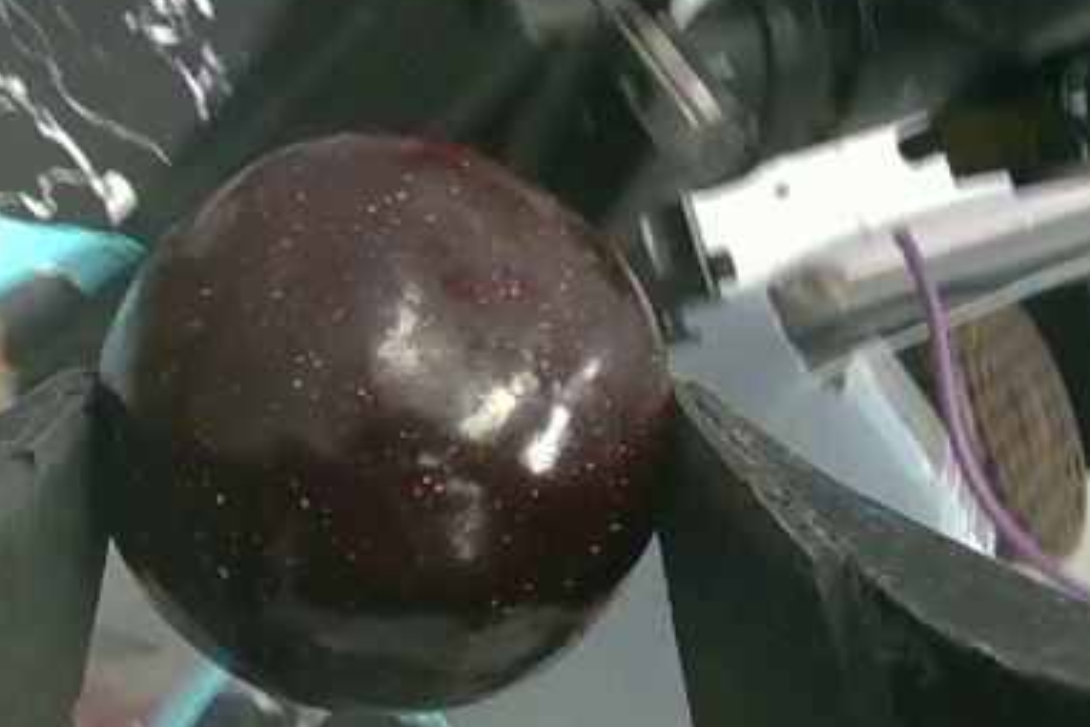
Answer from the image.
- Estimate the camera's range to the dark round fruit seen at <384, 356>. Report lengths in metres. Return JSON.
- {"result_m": 0.117}
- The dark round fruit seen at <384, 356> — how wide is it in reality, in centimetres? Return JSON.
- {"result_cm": 5.9}
